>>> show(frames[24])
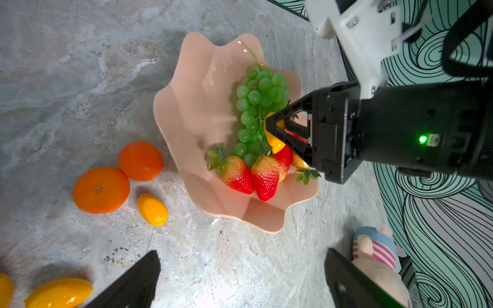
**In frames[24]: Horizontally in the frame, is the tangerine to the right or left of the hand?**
left

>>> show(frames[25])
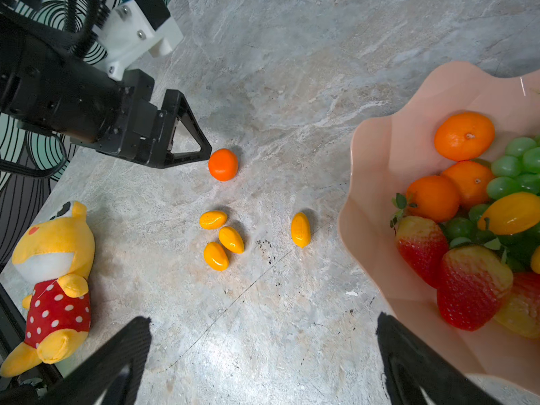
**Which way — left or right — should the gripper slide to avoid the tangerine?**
left

